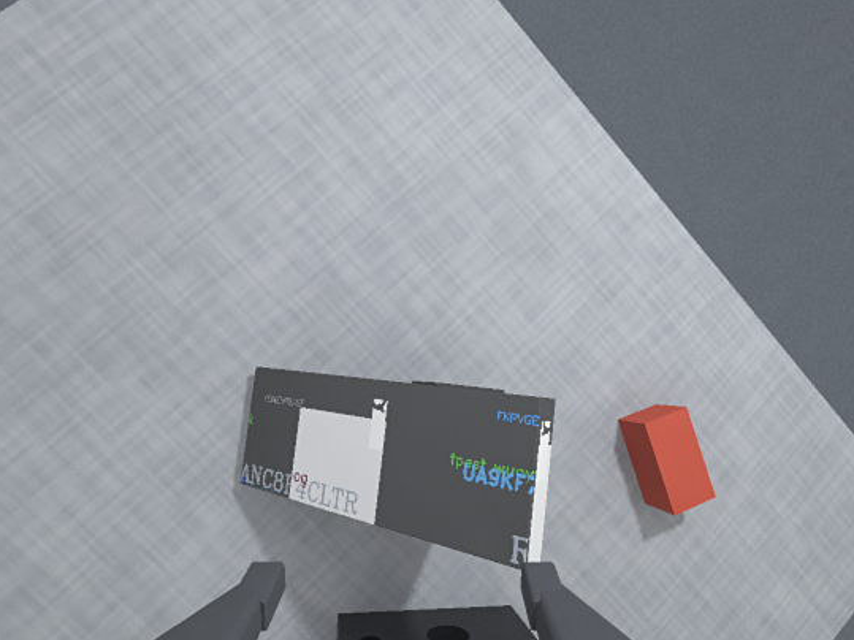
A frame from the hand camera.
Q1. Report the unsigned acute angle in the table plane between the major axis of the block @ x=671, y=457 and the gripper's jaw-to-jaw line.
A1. 71°

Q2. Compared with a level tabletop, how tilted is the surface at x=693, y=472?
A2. 0°

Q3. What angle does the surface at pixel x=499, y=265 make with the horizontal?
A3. 0°

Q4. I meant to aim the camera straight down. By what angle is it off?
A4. 11°

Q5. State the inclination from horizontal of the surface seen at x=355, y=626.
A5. 90°

